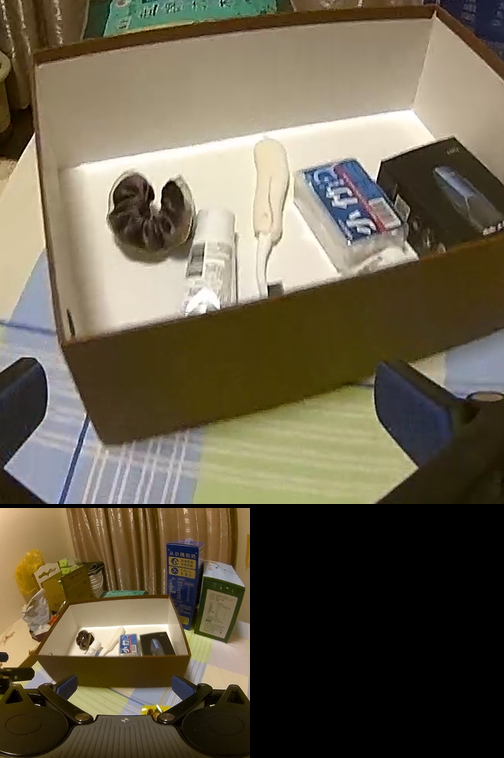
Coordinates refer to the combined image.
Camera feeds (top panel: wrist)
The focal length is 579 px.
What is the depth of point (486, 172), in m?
0.399
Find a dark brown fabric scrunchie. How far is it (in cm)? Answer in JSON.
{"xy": [147, 215], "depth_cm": 38.8}
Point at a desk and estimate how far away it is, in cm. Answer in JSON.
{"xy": [254, 473], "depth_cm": 30.0}
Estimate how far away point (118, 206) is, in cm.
38.4
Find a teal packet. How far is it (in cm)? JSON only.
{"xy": [186, 5], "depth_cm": 56.1}
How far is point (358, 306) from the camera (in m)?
0.264
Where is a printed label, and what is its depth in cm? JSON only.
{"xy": [210, 267], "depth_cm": 36.6}
